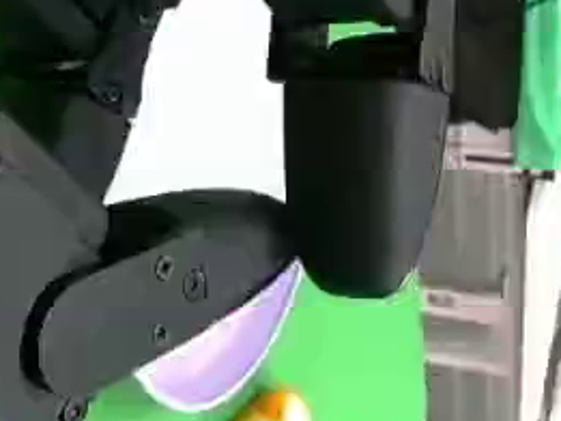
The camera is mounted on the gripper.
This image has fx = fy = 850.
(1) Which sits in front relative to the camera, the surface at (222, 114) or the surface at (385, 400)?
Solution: The surface at (222, 114), by the look of it.
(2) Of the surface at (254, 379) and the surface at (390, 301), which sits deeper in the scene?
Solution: It's the surface at (390, 301).
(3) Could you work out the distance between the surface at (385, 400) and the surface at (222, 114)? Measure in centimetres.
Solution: 41 cm
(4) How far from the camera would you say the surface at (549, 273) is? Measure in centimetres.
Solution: It's about 158 cm away.
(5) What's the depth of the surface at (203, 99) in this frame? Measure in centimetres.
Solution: 38 cm or so.
